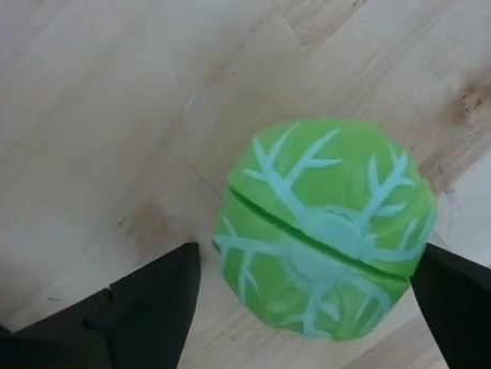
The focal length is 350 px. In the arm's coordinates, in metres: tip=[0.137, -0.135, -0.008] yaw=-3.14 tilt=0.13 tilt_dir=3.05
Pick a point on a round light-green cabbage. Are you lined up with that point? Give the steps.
Round light-green cabbage: at (322, 227)
Going straight down, the gripper lands at: (308, 259)
Error right in the image ≈ -0.004 m
Error up in the image ≈ 0.025 m
Image right, in the arm's axes = (cos(yaw), sin(yaw)) = (cos(-3.14), sin(-3.14)) = (-1.000, -0.002)
Image up, in the arm's axes = (-sin(yaw), cos(yaw)) = (0.002, -1.000)
Move = error right · image right + error up · image up = -0.004 · (-1.000, -0.002) + 0.025 · (0.002, -1.000) = (0.004, -0.025) m
Goal = tip + move = (0.137, -0.135) + (0.004, -0.025) = (0.141, -0.160) m
Distance to move = √(0.004² + (-0.025)²) = 0.025 m
Lined up (within 0.02 m)? 0.025 ≥ 0.02, so no
